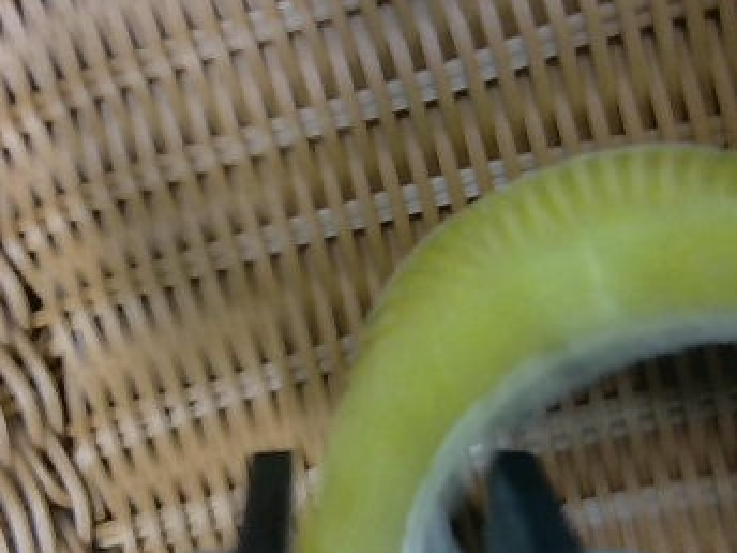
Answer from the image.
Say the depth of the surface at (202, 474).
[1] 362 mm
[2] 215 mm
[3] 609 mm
2
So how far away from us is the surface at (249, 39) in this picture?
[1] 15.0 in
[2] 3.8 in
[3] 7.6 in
3
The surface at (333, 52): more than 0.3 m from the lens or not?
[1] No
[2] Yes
1
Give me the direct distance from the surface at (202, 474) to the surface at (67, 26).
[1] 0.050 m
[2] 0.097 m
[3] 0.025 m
2
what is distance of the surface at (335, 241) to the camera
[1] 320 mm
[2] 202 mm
2
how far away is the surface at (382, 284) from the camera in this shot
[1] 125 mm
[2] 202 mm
2
